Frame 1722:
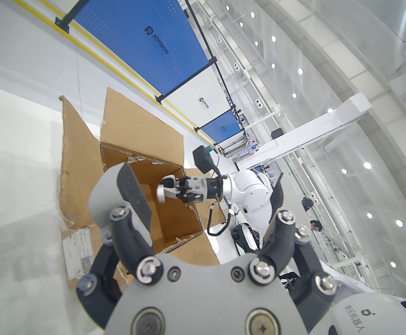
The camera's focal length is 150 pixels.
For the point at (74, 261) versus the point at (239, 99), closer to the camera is the point at (74, 261).
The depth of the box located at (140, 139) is 0.4 m.
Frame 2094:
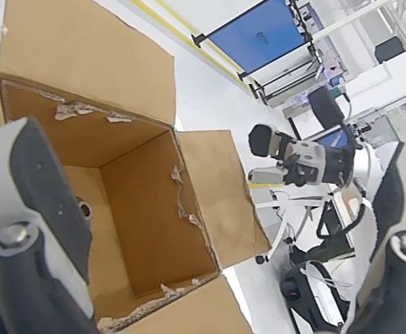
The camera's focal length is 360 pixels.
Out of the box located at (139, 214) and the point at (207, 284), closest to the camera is the point at (207, 284).
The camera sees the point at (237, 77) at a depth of 4.7 m.
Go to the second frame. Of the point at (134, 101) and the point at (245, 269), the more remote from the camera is the point at (245, 269).
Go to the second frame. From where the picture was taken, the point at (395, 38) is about 6.0 m away.
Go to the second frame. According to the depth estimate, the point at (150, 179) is 0.6 m from the camera.
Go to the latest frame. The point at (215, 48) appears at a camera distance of 4.0 m.
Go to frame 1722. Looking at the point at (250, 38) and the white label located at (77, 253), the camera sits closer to the white label located at (77, 253).
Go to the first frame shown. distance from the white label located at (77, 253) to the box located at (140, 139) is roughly 0.3 m
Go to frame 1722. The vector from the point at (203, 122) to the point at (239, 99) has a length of 4.2 m.
